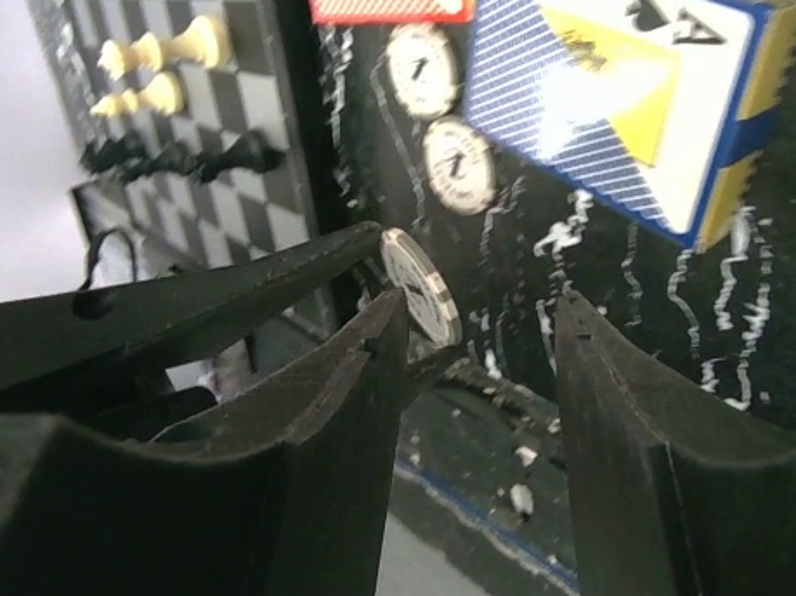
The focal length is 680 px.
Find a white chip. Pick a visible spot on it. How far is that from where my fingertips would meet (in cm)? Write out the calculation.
Where the fingertips would meet: at (479, 305), depth ≈ 14.9 cm
White chip: at (410, 269), depth ≈ 19.7 cm
Ahead = object depth − fingertip depth = 19.7 − 14.9 = 4.8 cm
Right of the fingertips ≈ -2.1 cm
Down from the fingertips ≈ -0.4 cm
Straight-line distance = √(ahead² + right² + down²) = √(4.8² + (-2.1)² + (-0.4)²) = 5.3 cm
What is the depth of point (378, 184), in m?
0.318
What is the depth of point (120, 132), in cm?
51.3
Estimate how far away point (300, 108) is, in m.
0.317
